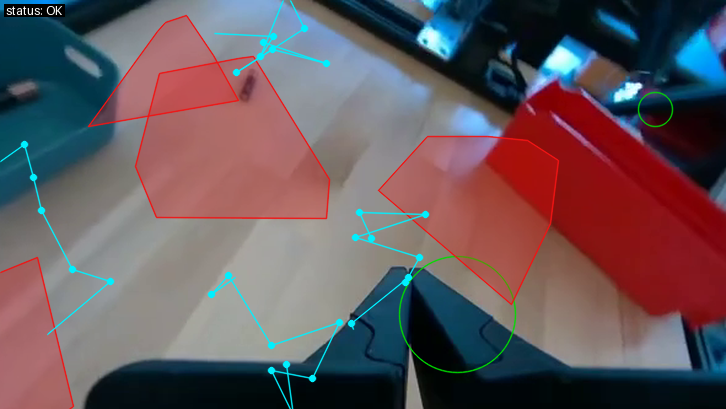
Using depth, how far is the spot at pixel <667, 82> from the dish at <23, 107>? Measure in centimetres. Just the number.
102.4
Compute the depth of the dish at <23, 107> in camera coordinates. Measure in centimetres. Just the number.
30.8
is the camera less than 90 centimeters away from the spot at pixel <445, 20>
yes
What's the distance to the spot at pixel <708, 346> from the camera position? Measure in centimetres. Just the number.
44.2
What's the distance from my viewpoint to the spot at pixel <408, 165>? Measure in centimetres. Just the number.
43.9
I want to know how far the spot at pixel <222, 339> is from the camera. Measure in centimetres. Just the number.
26.7
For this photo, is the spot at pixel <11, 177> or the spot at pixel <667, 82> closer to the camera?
spot at pixel <11, 177>
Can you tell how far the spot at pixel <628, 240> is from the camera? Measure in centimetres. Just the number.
41.4
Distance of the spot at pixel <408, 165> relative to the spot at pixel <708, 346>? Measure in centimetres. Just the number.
39.3
